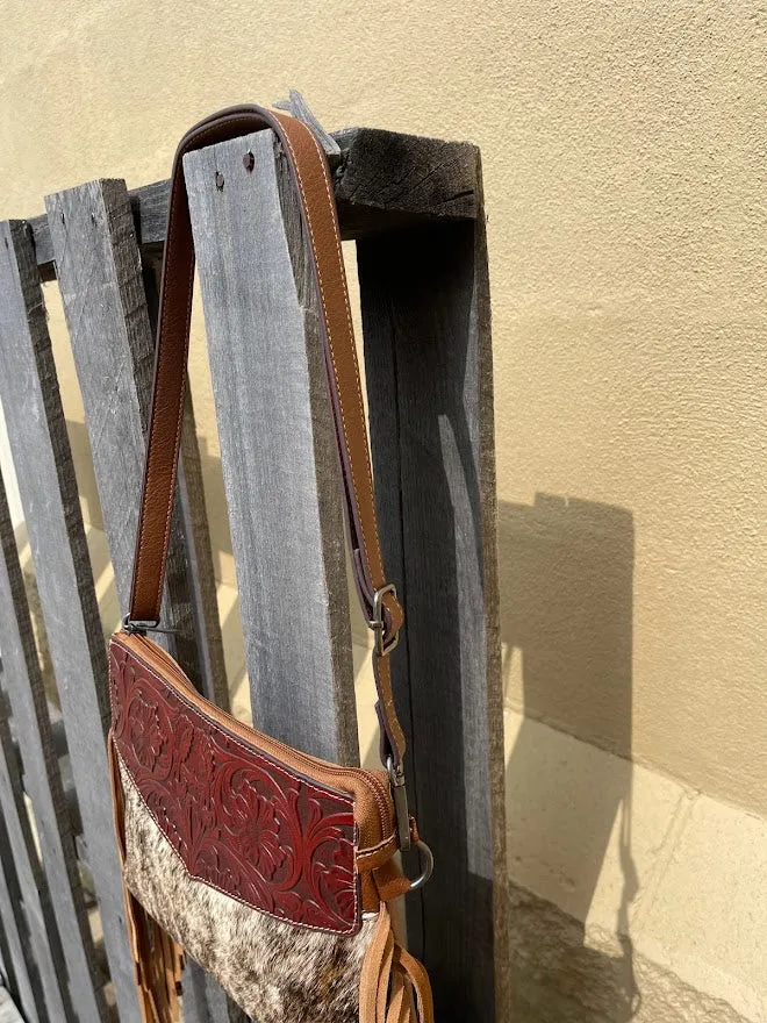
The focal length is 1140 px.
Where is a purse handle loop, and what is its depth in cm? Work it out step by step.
Location: (339, 390)
Opposite edges: (228, 111), (395, 775)
Span in the image = √((395 − 228)² + (775 − 111)²) = 685 px
Physical span ≈ 39.9 cm
Distance from the camera = focal length × physical span / span in the image = 1140 × 39.9 / 685 = 66.4 cm
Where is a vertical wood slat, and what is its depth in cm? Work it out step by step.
Location: (442, 586)
Opposite edges: (470, 147), (470, 1018)
Span in the image = 1018 − 147 = 871 px
Physical span ≈ 64.0 cm
Distance from the camera = focal length × physical span / span in the image = 1140 × 64.0 / 871 = 83.8 cm
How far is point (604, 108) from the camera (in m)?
1.090
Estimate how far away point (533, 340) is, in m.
1.247
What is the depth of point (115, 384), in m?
0.851
